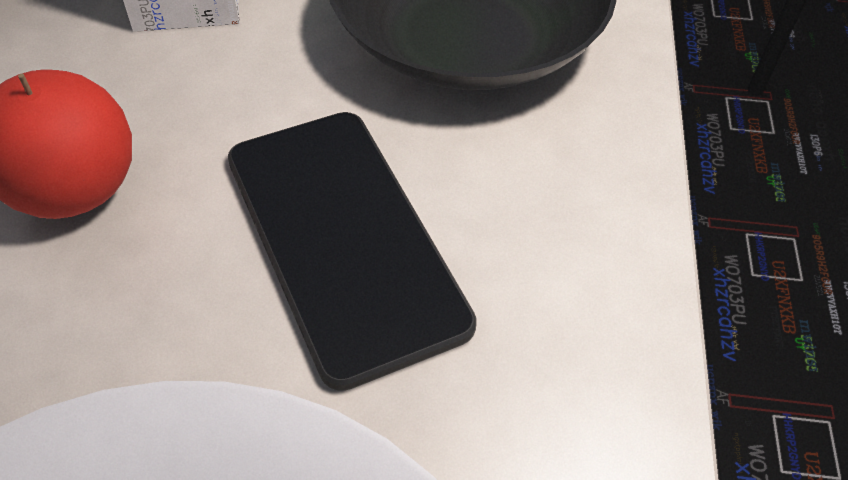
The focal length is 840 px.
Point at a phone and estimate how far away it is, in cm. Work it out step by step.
Pixel: (349, 251)
Edges: (277, 275), (417, 215)
Size in the image = √((417 - 277)² + (275 - 215)²) = 152 px
True size ≈ 7.2 cm
Depth = focal length × true size / size in the image = 840 × 7.2 / 152 = 39.8 cm
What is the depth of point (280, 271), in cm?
37.9
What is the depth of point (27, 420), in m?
0.315
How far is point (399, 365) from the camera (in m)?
0.355
